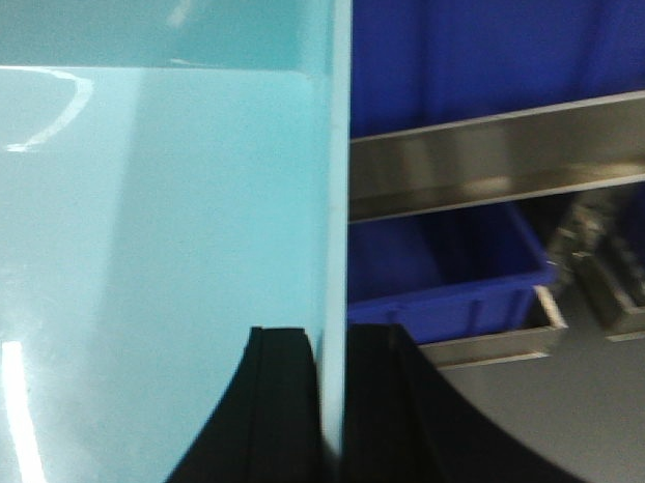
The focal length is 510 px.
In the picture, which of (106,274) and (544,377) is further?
(544,377)

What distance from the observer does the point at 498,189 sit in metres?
0.51

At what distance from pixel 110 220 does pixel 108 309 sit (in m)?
0.03

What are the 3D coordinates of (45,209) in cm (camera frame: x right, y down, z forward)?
(-10.2, -1.2, 18.9)

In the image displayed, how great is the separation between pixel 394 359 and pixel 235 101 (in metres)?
0.14

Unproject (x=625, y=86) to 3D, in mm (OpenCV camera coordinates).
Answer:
(254, -130, 430)

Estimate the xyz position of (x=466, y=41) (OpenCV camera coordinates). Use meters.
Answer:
(0.110, -0.154, 0.392)

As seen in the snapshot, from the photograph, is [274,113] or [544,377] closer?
[274,113]

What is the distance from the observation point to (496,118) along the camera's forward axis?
0.44 m

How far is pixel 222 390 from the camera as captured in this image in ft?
0.58

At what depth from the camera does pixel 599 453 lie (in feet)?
3.10

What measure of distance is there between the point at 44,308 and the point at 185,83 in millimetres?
98

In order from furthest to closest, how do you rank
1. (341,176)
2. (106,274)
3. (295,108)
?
1. (295,108)
2. (106,274)
3. (341,176)

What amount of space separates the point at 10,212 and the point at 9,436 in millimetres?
78

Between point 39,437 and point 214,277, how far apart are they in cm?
7.4

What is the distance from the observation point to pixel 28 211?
19.0 cm

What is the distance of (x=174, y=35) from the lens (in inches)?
7.52

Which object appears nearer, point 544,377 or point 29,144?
point 29,144

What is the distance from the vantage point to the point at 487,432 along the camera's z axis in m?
0.07

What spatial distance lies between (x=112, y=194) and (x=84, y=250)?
0.02 metres

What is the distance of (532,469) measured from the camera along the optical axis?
65 mm

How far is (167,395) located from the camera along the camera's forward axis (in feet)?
0.57

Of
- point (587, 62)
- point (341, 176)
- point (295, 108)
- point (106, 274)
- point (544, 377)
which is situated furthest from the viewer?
point (544, 377)
